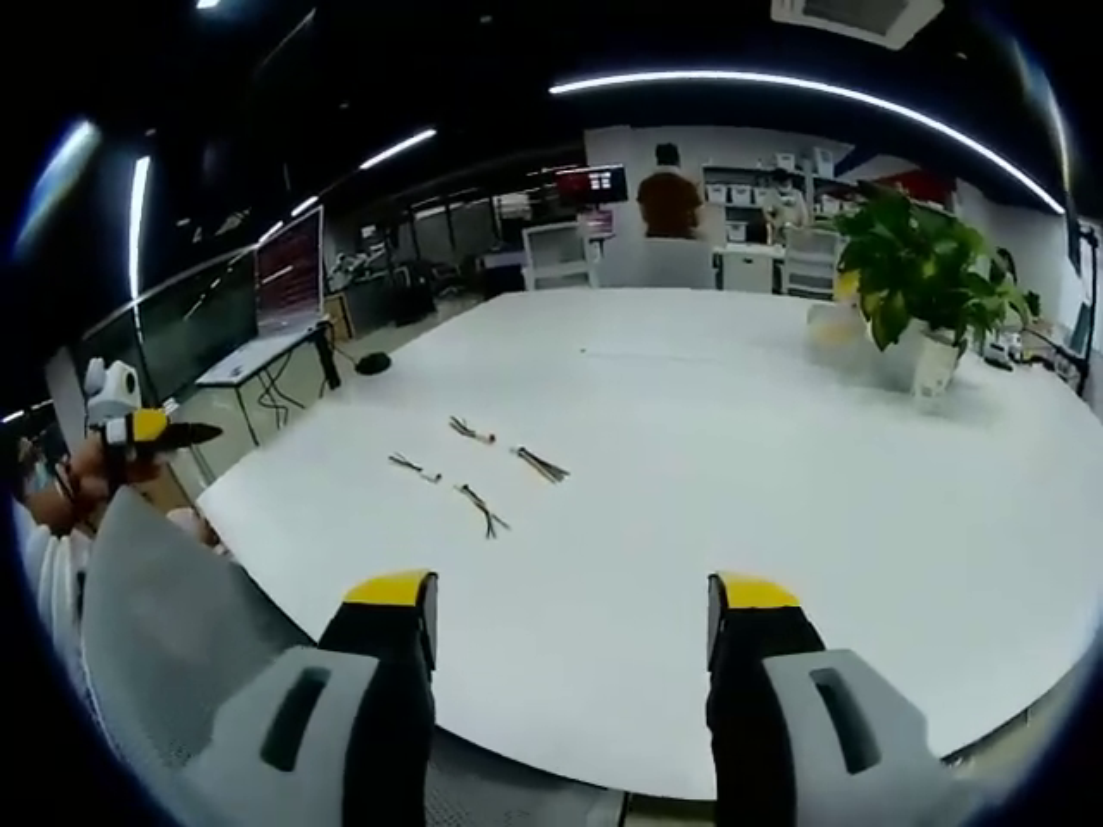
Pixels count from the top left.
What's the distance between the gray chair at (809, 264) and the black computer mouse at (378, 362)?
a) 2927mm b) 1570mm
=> a
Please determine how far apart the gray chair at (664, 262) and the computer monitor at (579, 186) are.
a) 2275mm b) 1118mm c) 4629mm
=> a
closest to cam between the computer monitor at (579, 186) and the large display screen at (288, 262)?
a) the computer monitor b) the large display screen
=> b
